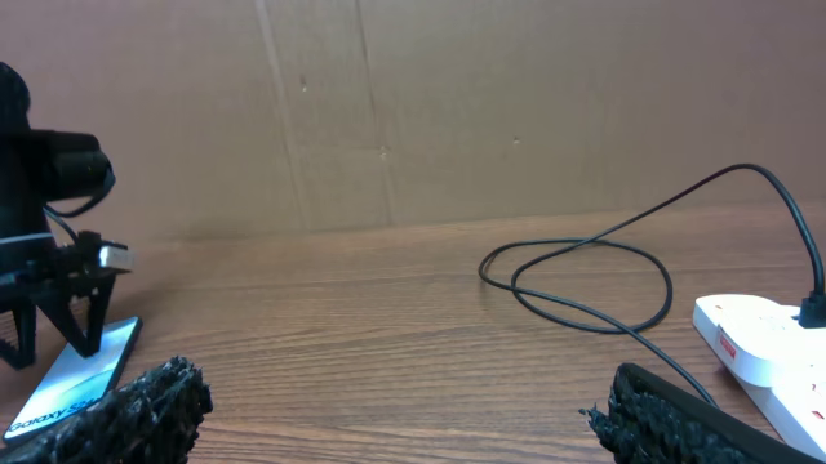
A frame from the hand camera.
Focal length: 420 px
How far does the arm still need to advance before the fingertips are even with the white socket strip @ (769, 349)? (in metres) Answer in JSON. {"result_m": 0.137}
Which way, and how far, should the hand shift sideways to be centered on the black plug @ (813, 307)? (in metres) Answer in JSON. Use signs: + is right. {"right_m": 0.260}
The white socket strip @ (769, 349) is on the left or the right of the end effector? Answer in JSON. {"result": "right"}
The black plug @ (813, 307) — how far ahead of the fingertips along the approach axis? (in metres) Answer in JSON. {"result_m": 0.153}
